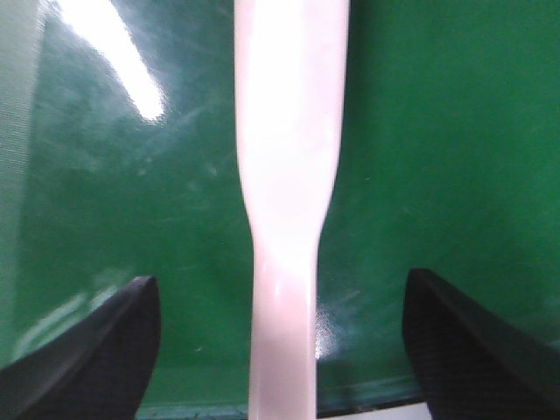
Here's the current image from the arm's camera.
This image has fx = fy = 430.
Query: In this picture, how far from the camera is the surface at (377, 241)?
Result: 22.6 cm
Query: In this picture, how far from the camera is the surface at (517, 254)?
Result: 23.0 cm
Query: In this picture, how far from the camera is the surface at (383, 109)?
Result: 21.1 cm
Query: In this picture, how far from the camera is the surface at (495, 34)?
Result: 20.6 cm
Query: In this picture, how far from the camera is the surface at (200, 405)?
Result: 23.9 cm
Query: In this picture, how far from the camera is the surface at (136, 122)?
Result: 20.7 cm
